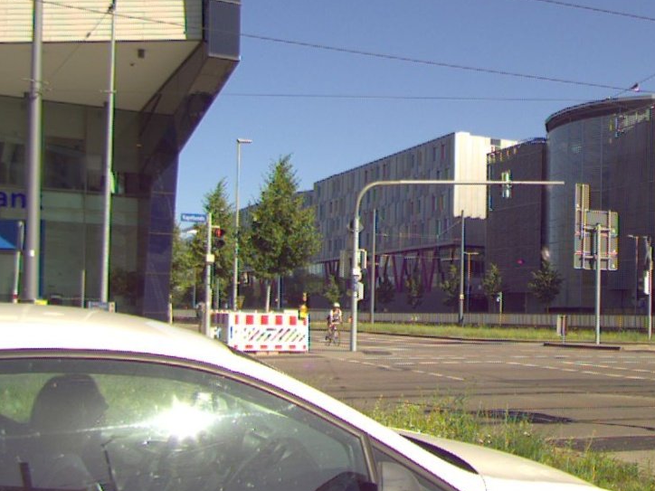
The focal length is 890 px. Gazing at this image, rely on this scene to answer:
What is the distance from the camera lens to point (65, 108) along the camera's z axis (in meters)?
34.6

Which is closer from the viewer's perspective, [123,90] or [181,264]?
[123,90]

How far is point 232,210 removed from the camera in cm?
4142

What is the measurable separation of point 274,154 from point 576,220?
12606 mm

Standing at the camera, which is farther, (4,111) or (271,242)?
(271,242)

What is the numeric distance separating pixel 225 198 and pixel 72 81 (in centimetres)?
1492

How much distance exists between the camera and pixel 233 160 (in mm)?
41571

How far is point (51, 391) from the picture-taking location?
2.65 meters

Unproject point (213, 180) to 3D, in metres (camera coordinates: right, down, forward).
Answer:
(-5.54, -3.09, 46.31)

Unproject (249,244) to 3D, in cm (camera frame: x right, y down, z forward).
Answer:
(-302, 3, 3656)

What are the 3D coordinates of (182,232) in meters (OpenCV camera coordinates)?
(-8.61, -0.68, 56.01)

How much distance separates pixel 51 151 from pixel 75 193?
4786mm

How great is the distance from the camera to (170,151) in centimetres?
3235

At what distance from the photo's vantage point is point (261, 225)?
36.4 metres

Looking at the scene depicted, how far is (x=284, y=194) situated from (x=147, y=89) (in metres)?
7.23

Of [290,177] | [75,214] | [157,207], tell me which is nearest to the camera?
[157,207]

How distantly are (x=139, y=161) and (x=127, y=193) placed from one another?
171 cm

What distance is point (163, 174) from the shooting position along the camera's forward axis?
106 feet

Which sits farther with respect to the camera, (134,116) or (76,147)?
(76,147)

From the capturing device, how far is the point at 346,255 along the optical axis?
2817 centimetres

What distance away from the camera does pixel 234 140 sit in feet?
137

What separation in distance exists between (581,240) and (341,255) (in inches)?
427

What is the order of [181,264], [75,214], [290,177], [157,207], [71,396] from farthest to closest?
1. [181,264]
2. [290,177]
3. [75,214]
4. [157,207]
5. [71,396]
